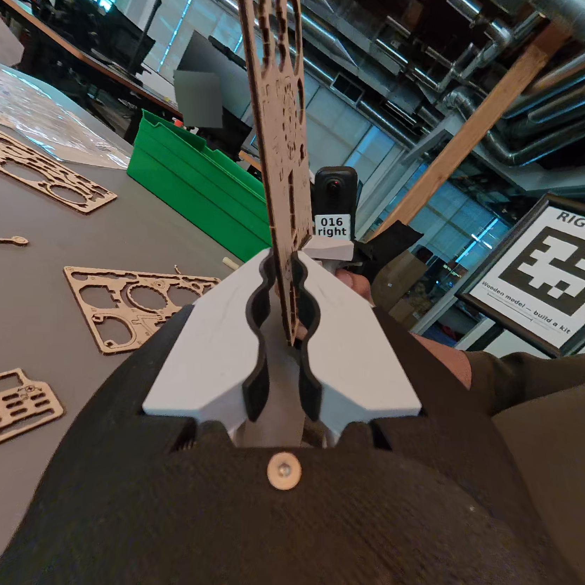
Q: Please determine whether the point at (286, 70) is closer to the camera than the point at (526, 247). Return JSON.
A: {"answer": true}
Q: Who's closer to the camera, the point at (466, 320) or the point at (5, 396)? Return JSON.
A: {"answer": "point at (5, 396)"}
Q: Need depth of the point at (8, 318) from the camera. [m] Return JSON.
A: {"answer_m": 0.165}
Q: Camera distance of the point at (251, 424) (m)? Return JSON.
A: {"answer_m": 0.215}
Q: More than 2 meters between the camera and the point at (439, 295)? Return JSON.
A: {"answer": true}
